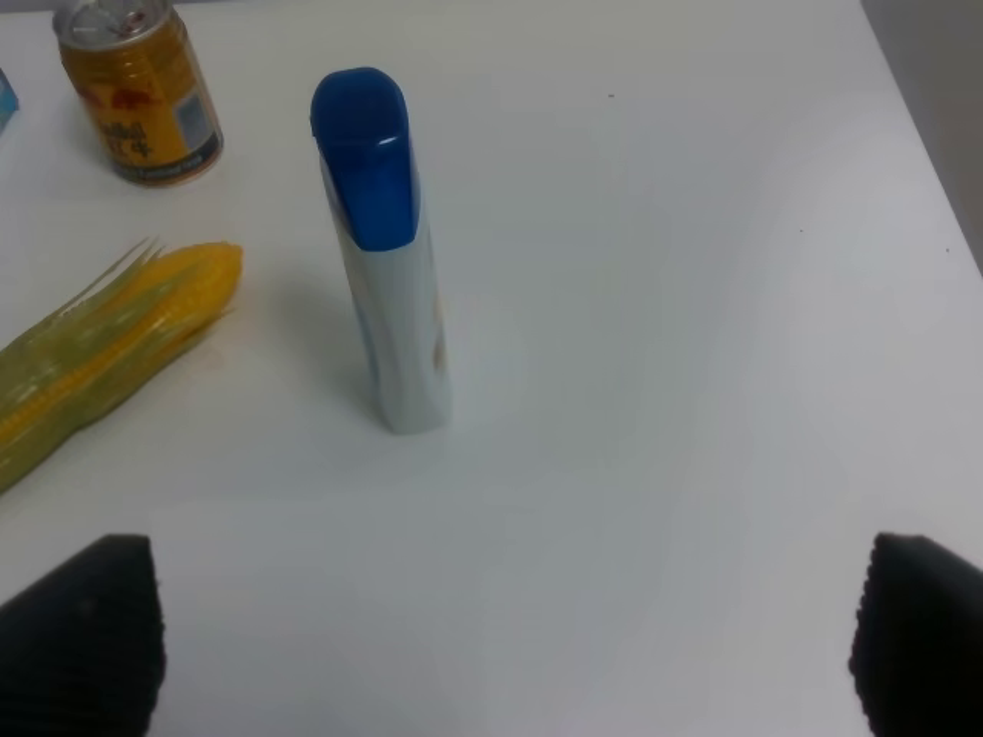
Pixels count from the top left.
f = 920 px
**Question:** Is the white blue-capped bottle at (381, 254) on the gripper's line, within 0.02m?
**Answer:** Nope

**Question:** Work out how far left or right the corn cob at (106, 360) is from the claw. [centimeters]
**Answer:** Left 17.6cm

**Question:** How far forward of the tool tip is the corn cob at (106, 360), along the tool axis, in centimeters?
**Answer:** 29.3cm

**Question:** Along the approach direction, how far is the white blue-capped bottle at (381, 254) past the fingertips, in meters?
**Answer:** 0.220m

